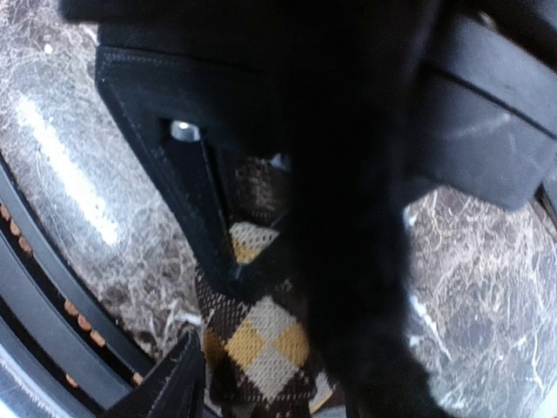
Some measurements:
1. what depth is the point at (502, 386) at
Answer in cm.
About 18.8cm.
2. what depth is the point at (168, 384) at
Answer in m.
About 0.058m.
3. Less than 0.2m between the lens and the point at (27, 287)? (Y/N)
Y.
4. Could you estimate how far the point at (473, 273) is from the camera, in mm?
About 157mm.
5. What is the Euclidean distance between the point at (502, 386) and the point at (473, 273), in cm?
About 16.1cm.
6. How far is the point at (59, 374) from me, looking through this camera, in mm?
About 98mm.
